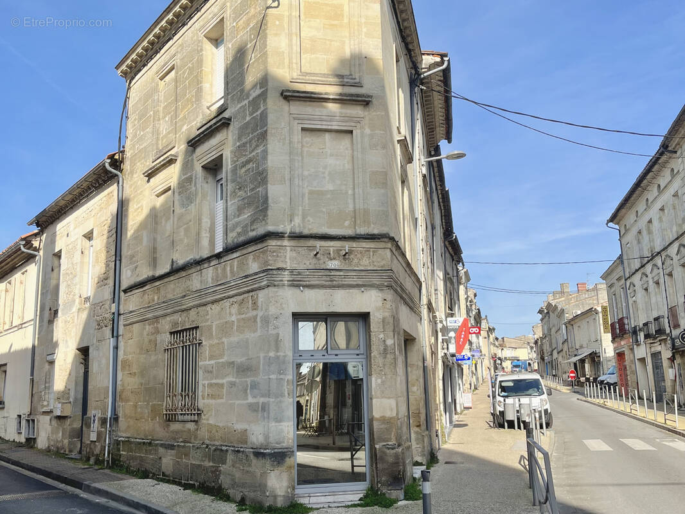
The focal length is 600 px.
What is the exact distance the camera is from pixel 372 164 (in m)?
9.93

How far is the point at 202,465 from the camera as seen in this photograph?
32.3 feet

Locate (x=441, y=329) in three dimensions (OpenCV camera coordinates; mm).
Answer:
(3489, 2541, 20969)

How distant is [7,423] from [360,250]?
17131mm

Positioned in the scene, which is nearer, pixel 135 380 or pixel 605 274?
pixel 135 380

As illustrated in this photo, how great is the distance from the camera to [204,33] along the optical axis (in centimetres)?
1188

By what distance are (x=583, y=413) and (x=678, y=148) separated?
38.9 feet

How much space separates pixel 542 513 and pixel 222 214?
23.8 feet

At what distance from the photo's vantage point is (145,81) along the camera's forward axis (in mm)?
14070

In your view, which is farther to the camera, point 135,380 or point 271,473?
point 135,380

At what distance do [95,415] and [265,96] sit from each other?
8.88 m

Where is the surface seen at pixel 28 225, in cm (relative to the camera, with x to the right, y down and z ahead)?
(-1040, -105, 1977)

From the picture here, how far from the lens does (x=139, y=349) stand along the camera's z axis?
1253cm

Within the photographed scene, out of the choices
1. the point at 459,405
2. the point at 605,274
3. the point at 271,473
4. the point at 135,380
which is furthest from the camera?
the point at 605,274

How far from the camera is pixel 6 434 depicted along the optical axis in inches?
806

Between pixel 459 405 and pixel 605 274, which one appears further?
pixel 605 274

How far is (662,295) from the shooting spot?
29.2m

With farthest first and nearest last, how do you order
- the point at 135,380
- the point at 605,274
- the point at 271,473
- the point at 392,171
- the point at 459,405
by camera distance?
the point at 605,274 > the point at 459,405 > the point at 135,380 > the point at 392,171 > the point at 271,473

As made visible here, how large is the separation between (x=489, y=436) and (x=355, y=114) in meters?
11.2

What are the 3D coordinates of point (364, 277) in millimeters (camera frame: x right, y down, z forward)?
(352, 331, 9461)

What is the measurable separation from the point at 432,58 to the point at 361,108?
348 inches

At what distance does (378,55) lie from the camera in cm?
1034

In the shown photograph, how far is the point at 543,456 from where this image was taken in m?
6.89
